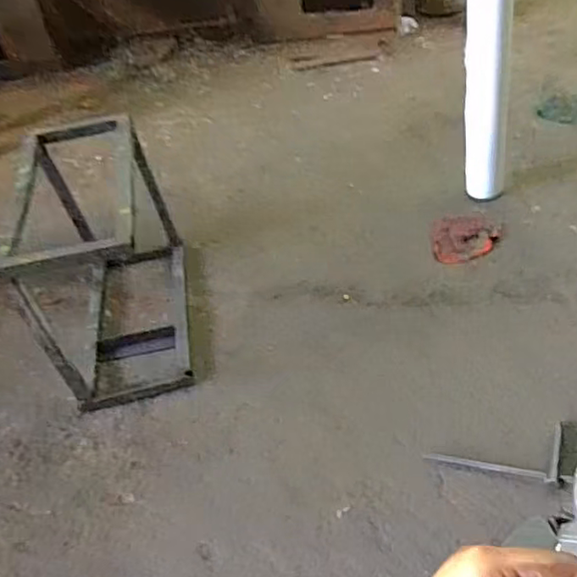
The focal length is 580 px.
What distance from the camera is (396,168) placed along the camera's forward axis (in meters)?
1.876

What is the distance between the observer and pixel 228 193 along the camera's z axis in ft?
6.250

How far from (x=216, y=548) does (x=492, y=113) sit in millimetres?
1213

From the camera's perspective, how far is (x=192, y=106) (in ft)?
7.940

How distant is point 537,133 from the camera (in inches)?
74.27

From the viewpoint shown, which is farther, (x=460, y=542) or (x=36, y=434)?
(x=36, y=434)

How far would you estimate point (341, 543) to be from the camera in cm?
91.1

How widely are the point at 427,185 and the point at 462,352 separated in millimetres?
679

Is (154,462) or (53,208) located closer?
(154,462)

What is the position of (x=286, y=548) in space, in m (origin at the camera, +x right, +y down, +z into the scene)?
(-0.004, 0.438, 0.924)

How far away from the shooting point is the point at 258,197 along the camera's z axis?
1863mm

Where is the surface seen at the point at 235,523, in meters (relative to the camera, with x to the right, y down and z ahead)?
(-0.091, 0.411, 0.983)

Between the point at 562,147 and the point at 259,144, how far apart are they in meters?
0.981

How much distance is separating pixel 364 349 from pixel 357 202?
59.9cm

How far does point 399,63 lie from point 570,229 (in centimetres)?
121.4

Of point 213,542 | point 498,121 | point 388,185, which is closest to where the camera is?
point 213,542

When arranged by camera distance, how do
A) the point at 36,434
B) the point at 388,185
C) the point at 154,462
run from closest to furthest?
1. the point at 154,462
2. the point at 36,434
3. the point at 388,185

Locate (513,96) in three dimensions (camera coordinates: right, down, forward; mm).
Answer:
(790, -641, 2082)

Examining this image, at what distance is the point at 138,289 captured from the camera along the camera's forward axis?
157.8 cm

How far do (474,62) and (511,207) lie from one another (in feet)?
1.184

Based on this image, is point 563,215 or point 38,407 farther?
point 563,215

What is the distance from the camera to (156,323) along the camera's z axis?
4.835 feet

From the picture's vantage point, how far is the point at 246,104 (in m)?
2.377
